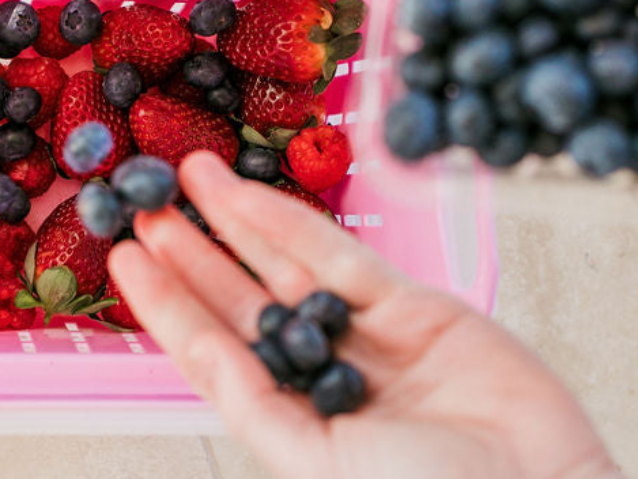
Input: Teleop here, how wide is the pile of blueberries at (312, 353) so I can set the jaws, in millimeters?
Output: 36
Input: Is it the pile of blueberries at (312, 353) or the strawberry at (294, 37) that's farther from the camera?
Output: strawberry
